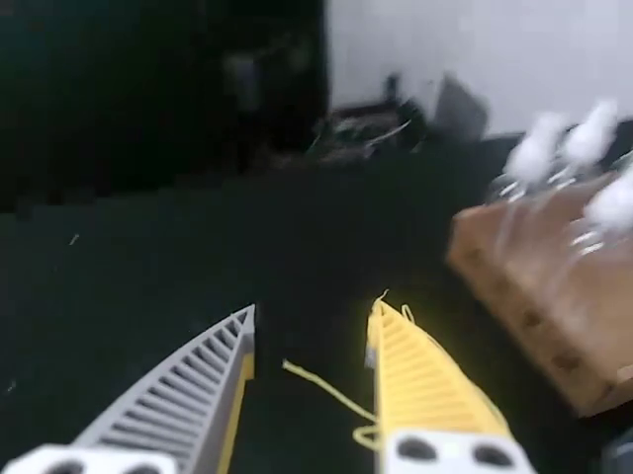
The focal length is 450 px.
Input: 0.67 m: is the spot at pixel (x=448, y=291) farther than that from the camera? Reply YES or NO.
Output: NO
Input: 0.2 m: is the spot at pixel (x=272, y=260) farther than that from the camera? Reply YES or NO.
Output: YES
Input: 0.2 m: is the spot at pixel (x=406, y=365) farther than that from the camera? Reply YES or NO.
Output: NO
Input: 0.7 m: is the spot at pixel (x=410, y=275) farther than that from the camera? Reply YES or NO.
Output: NO
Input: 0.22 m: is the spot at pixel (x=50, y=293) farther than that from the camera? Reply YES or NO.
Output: YES
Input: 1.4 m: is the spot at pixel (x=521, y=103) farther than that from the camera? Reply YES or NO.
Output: NO
